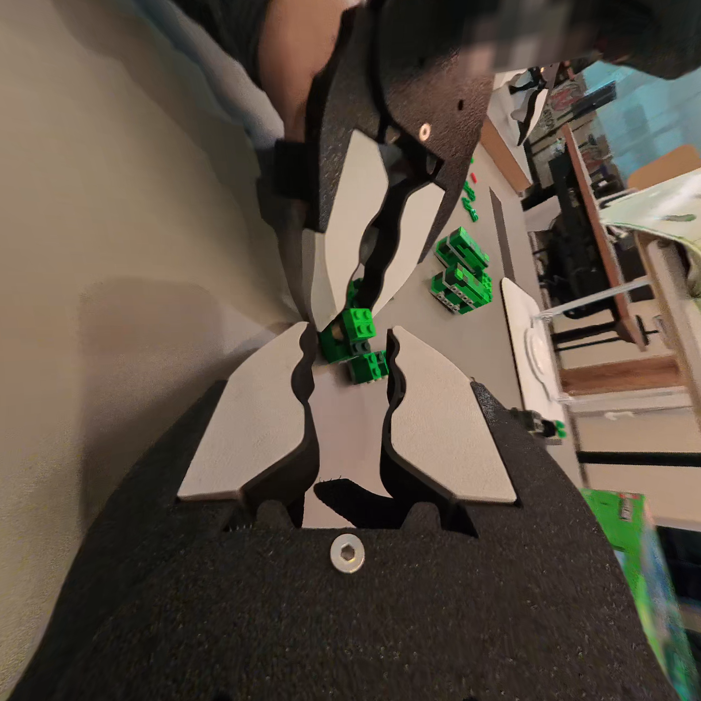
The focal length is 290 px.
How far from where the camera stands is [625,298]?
1314 mm

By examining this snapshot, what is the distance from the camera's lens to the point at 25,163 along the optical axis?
10.5 cm

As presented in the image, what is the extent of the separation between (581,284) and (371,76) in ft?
6.00

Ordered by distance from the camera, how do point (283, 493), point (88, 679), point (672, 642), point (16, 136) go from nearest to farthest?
point (88, 679) → point (283, 493) → point (16, 136) → point (672, 642)

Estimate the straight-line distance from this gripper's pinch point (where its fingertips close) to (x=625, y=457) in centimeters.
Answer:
155.5

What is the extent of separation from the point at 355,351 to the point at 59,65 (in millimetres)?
172

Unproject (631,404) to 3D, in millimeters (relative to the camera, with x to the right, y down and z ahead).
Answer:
(2706, 519, 2832)

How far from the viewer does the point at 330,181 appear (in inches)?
4.65

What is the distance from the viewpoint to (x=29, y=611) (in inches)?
3.25

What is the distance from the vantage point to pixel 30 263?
0.10m

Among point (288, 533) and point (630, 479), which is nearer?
point (288, 533)

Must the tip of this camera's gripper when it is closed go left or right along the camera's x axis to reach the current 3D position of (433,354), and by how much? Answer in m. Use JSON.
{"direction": "right", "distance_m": 0.030}

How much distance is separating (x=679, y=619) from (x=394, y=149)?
23.62 inches

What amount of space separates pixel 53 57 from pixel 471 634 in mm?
222

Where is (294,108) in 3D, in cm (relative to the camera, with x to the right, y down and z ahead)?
(-2.5, -10.8, 13.1)

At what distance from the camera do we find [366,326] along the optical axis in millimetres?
160

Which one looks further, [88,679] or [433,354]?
[433,354]

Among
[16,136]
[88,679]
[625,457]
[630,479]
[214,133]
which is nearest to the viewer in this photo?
[88,679]

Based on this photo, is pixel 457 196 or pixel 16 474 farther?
pixel 457 196

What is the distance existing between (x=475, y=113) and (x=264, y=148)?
0.12m

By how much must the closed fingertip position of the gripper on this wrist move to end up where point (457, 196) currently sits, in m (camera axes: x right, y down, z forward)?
(0.060, -0.077, 0.021)

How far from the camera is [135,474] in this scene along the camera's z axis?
0.07m

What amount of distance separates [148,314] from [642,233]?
527 mm

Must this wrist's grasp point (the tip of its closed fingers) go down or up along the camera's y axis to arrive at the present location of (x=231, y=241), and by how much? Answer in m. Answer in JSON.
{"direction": "up", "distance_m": 0.047}

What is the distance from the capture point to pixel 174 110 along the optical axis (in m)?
0.15

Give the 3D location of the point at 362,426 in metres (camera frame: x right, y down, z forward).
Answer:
(0.007, 0.048, 0.185)

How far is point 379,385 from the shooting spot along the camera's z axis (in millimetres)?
205
